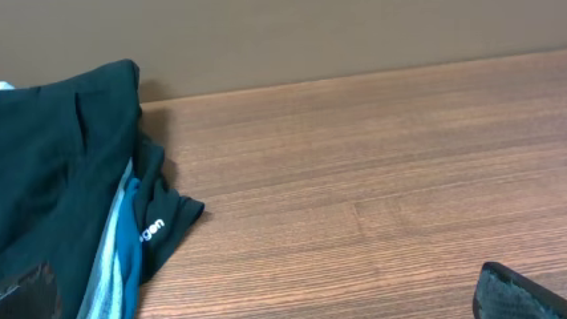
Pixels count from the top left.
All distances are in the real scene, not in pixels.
A straight line from the point at column 414, row 89 to the point at column 513, row 45 would be 0.19m long.
The real-world distance between the point at column 377, row 181 and the point at column 218, row 186 is approximately 0.15m.
From the lens, the point at column 217, row 275 is about 0.33m away.
From the look of it, the point at column 513, row 45 is 0.63m from the camera.
Seen from the camera, the point at column 218, row 186 lies at a depth of 0.43m.
